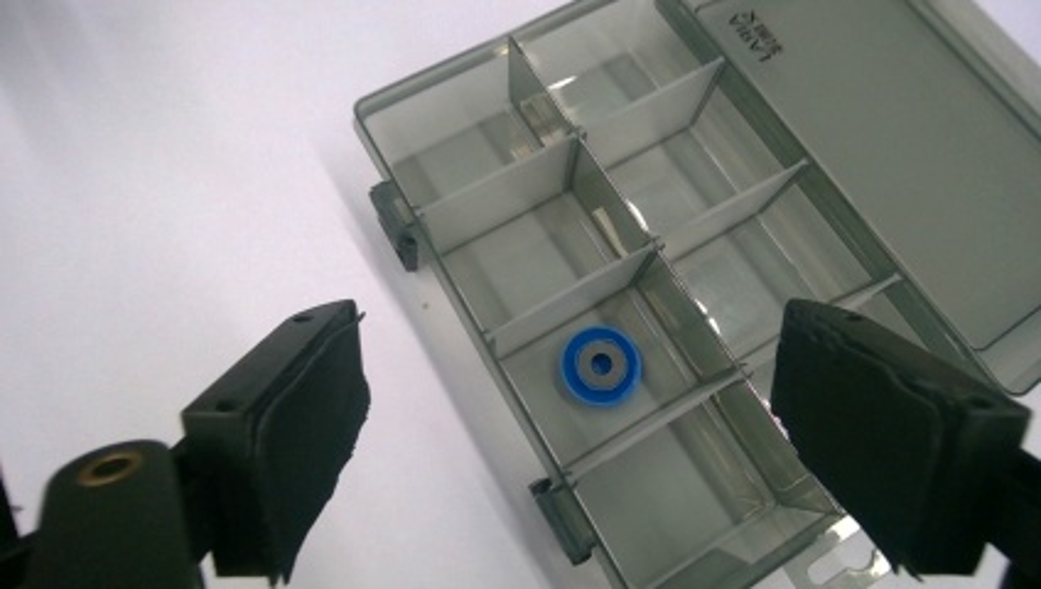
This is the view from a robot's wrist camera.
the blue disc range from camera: 19.8 cm
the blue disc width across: 2.9 cm
